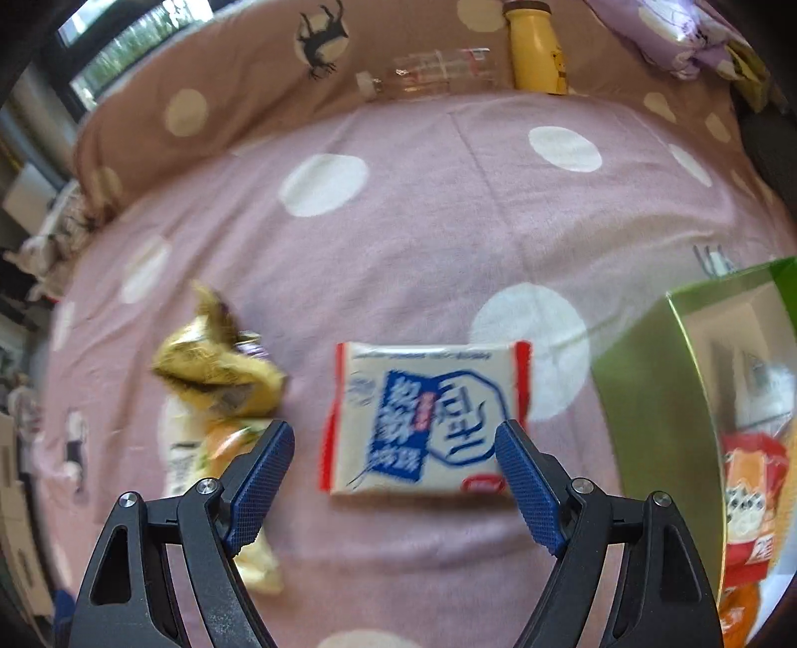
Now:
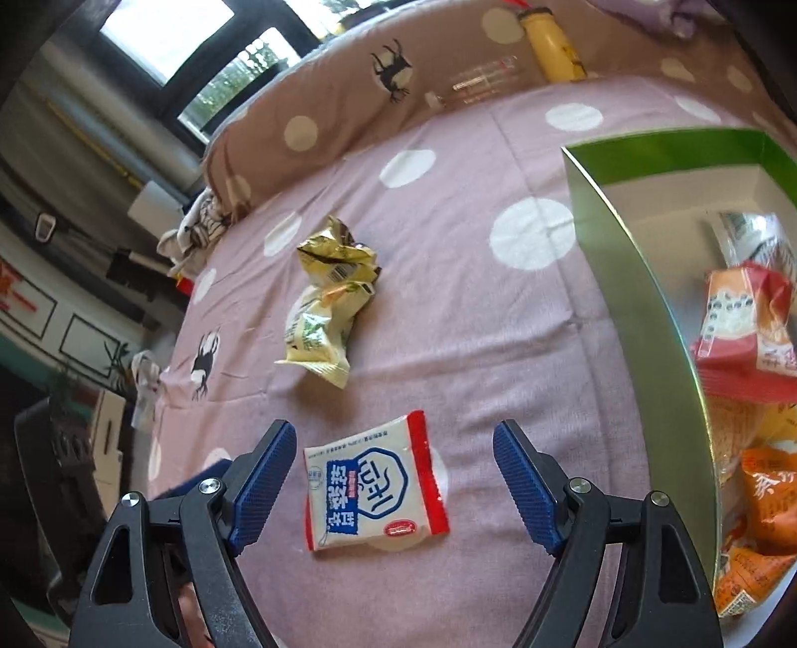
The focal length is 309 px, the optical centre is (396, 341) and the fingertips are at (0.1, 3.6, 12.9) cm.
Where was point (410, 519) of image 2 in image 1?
out of view
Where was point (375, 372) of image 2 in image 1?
[314, 559]
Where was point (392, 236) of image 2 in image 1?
[302, 316]
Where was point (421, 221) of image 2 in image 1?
[351, 295]
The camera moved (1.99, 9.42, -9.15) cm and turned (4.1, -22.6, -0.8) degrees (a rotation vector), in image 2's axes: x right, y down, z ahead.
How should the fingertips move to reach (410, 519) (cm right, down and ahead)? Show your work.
Match in image 1: out of view, so can't triangulate
Depth ≈ 15.1 cm
Right of the camera ≈ 0.8 cm
Down from the camera ≈ 9.9 cm
From the fingertips = (right, down, depth) − fingertips = (0.8, 9.9, 15.1) − (0.1, 3.6, 12.9) = (0.7, 6.3, 2.2) cm
Between the fingers? no
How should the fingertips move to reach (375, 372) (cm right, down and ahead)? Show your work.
Match in image 1: (314, 559)
Lens distortion: too large to triangulate
Depth ≈ 21.2 cm
Right of the camera = (x − centre x) × depth ÷ focal length = (375 − 396) × 21.2 ÷ 309 = -1.4 cm
Down from the camera = (y − centre y) × depth ÷ focal length = (372 − 341) × 21.2 ÷ 309 = 2.1 cm
From the fingertips = (right, down, depth) − fingertips = (-1.4, 2.1, 21.2) − (0.1, 3.6, 12.9) = (-1.5, -1.5, 8.3) cm
Between the fingers? no
